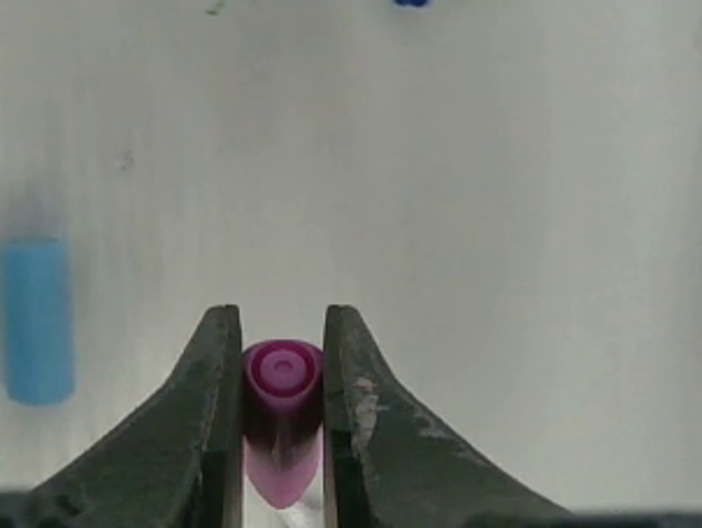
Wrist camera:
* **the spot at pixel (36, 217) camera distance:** 17 cm.
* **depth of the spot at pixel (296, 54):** 19 cm.
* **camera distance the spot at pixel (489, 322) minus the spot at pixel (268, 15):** 4 cm.
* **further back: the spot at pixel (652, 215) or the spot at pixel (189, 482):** The spot at pixel (652, 215).
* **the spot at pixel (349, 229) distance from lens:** 20 cm.
